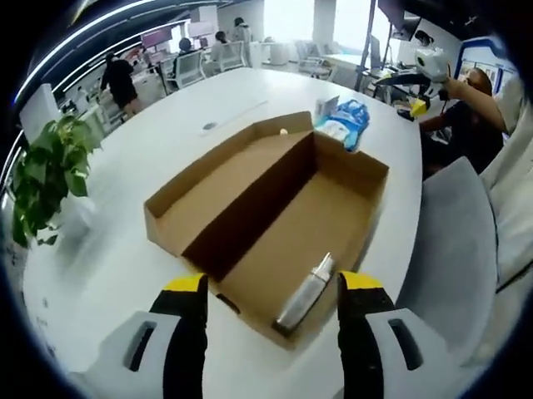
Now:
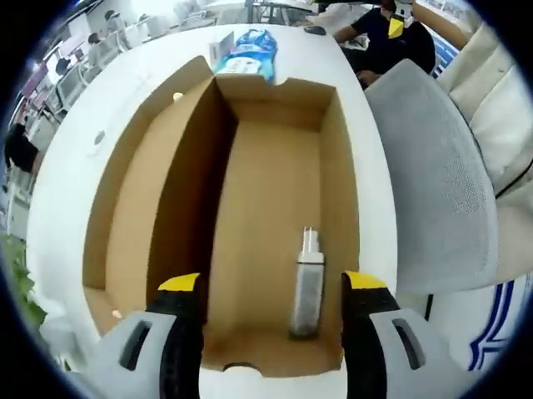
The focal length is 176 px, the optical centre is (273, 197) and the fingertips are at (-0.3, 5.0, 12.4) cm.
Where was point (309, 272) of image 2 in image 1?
[314, 282]
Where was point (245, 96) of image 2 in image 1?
[329, 153]
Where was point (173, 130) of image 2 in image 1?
[270, 153]
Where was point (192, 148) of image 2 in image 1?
[276, 175]
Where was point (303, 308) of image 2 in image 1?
[295, 306]
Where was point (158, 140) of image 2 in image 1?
[255, 153]
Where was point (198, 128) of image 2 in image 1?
[287, 163]
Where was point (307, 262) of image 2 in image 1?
[317, 275]
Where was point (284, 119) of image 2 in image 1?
[348, 180]
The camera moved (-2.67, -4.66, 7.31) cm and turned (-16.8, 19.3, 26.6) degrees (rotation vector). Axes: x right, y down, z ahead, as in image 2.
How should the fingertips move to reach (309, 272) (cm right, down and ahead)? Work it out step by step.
Match in image 1: (314, 282)
Lens distortion: small
Corrected for the turn = (314, 282) rotated by (16.8, -19.3, -26.6) degrees = (273, 213)
Parallax in y = 213 - 272 = -59 px
Pixels from centre = 213 - 197 = 16 px
Depth = (focal length * move down - pixels from centre * move ahead) / parallax = (176 * (-4.66) - 16 * 7.31) / (-59) = (-820.16 - 116.96) / (-59) = -937.12 / (-59) = 15.9 cm
Right of the camera: about 3.6 cm
Down from the camera: about 7.3 cm
Offset = (right, down, depth) - fingertips = (3.6, 7.3, 15.9) - (-0.3, 5.0, 12.4) = (3.9, 2.3, 3.5) cm
Between the fingers? no
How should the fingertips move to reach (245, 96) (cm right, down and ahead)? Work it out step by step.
Match in image 1: (329, 153)
Lens distortion: too large to triangulate
Depth by eye: about 20.1 cm
Right of the camera: about -3.6 cm
Down from the camera: about -13.4 cm
Offset = (right, down, depth) - fingertips = (-3.6, -13.4, 20.1) - (-0.3, 5.0, 12.4) = (-3.3, -18.4, 7.7) cm
Between the fingers? no
